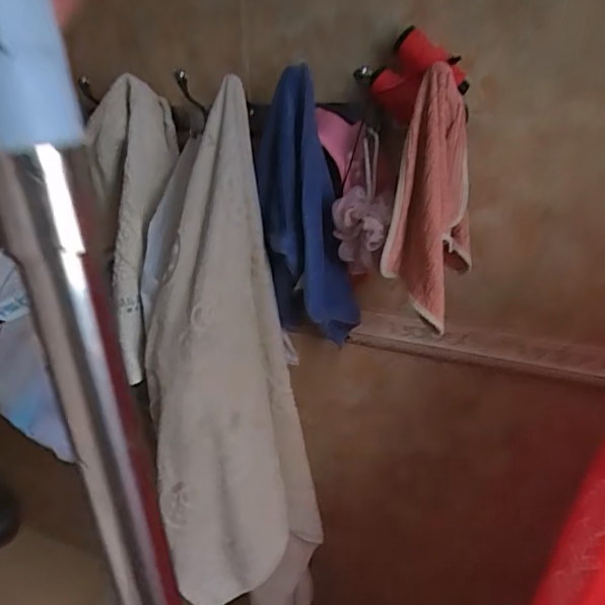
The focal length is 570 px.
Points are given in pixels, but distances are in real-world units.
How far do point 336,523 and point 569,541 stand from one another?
59.4cm

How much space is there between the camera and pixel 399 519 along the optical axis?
3.398 ft

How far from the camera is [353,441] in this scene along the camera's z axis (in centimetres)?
100.9

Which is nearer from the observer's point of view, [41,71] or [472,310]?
[41,71]

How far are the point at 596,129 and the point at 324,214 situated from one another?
352 mm

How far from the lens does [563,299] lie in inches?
30.76

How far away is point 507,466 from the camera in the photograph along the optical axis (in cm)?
91.6

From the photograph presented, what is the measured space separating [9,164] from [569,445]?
0.886 meters

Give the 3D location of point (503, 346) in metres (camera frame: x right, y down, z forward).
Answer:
(0.288, 0.063, 0.819)

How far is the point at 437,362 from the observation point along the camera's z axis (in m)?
0.865

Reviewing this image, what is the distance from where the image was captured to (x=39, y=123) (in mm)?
159

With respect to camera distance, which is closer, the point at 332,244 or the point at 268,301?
the point at 332,244

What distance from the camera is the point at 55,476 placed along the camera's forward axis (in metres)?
1.644

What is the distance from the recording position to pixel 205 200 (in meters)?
0.785

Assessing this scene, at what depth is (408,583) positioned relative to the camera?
1070mm

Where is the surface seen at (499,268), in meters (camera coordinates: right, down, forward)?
(0.278, -0.048, 0.805)

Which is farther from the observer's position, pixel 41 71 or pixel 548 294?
pixel 548 294

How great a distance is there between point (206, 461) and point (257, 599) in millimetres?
380

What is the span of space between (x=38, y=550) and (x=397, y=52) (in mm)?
1528

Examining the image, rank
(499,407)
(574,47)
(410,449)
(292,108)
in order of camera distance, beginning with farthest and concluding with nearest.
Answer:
(410,449)
(499,407)
(292,108)
(574,47)

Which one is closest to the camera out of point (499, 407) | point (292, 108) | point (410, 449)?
point (292, 108)

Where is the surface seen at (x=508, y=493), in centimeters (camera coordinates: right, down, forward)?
(33.5, 31.2, 93.5)

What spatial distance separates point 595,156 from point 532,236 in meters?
0.124
